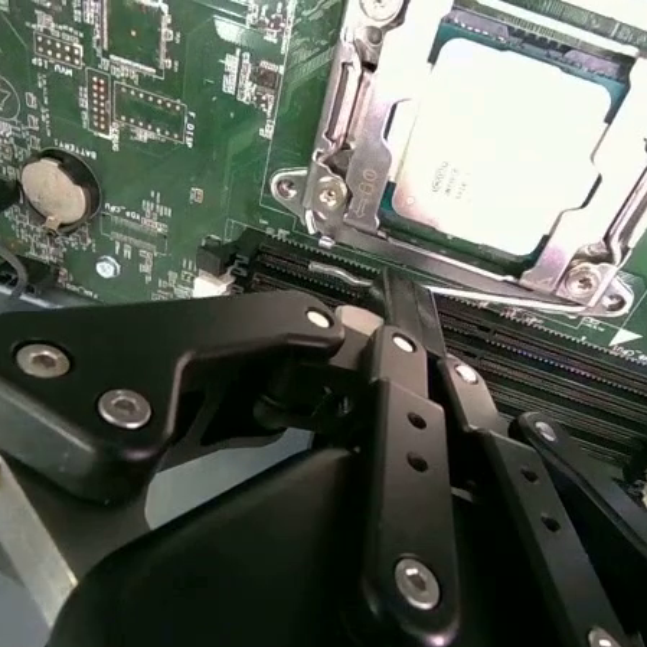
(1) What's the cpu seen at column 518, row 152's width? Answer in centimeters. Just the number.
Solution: 4.5
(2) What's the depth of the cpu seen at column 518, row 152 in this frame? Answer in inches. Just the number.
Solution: 5.2
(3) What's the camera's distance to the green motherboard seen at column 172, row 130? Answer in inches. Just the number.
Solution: 6.1
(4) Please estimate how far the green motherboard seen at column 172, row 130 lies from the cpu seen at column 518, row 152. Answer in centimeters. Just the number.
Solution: 9.1
